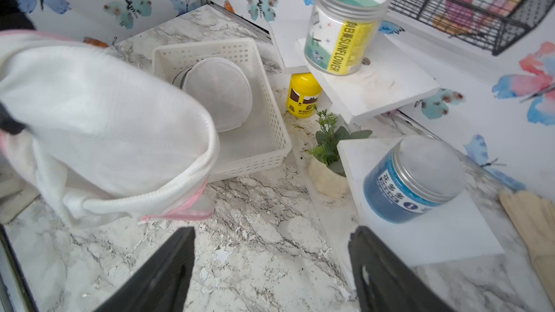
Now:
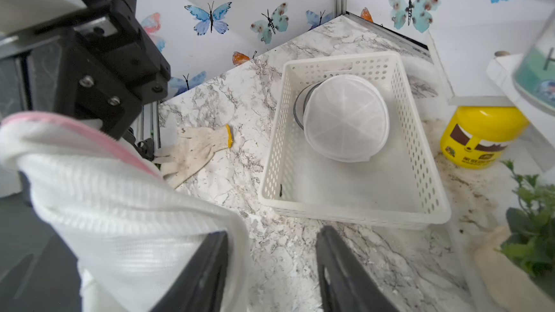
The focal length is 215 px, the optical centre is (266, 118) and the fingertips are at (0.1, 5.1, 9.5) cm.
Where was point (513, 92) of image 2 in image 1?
[305, 60]
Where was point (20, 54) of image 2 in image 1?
out of view
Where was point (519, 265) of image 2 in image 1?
[321, 160]
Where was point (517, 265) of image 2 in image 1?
[320, 161]
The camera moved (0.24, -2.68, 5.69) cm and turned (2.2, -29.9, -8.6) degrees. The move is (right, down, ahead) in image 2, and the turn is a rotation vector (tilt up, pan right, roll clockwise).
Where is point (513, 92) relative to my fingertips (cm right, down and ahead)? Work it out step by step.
Match in image 1: (305, 60)
Lens distortion: small
Without the rotation = (305, 60) rotated by (-2.2, 29.9, 8.6) degrees = (457, 71)
Parallax in x = 457 − 513 = -56 px
Pixels from centre = 457 − 266 = 191 px
Depth = (focal length × move right − pixels from centre × move ahead) ÷ parallax = (215 × 0.24 − 191 × 5.69) ÷ (-56) = (51.6 − 1086.79) ÷ (-56) = -1035.19 ÷ (-56) = 18.5 cm
Right of the camera ≈ 21.3 cm
Down from the camera ≈ -2.1 cm
Offset = (right, down, depth) − fingertips = (21.3, -2.1, 18.5) − (0.1, 5.1, 9.5) = (21.2, -7.2, 9.0) cm
If I closed now, would that point be between the fingertips? no
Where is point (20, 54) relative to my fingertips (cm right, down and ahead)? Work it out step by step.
Match in image 1: out of view, so can't triangulate
Depth by eye ≈ 10.9 cm
Right of the camera ≈ -12.5 cm
Down from the camera ≈ -3.0 cm
Offset = (right, down, depth) − fingertips = (-12.5, -3.0, 10.9) − (0.1, 5.1, 9.5) = (-12.6, -8.1, 1.4) cm
If I closed now, would that point be between the fingertips? no
